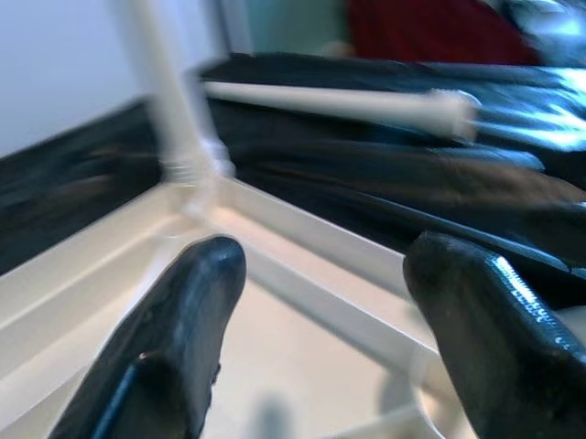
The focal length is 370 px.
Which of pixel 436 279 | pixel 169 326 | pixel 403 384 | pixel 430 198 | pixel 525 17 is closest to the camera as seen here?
pixel 169 326

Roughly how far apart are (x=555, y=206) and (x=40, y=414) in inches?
13.14

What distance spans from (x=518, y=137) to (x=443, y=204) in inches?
4.64

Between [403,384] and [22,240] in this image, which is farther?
[22,240]

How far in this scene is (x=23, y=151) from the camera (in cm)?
43.0

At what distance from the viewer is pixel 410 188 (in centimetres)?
29.3

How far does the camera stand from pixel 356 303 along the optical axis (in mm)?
219

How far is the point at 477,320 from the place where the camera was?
0.229 ft

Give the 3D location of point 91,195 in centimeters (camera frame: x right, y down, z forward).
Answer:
(-18.7, -2.3, 34.0)

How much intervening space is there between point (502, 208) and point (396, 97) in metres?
0.156

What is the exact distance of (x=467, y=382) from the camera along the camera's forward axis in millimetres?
74

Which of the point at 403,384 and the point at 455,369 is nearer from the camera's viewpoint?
the point at 455,369

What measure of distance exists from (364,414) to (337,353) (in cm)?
3.3

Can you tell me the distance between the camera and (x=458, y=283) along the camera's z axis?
0.251 feet

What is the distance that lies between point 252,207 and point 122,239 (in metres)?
0.097

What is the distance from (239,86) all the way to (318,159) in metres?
0.219

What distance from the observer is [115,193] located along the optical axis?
33.7 cm

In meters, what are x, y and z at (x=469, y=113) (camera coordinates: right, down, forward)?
(0.171, -0.104, 0.363)

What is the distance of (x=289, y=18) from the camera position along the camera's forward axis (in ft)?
2.715

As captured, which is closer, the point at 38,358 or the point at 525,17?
the point at 38,358

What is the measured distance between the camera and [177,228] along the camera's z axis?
0.287 meters

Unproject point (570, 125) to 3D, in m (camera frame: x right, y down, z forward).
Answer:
(0.246, -0.084, 0.329)

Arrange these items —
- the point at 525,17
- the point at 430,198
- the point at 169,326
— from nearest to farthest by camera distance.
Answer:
1. the point at 169,326
2. the point at 430,198
3. the point at 525,17
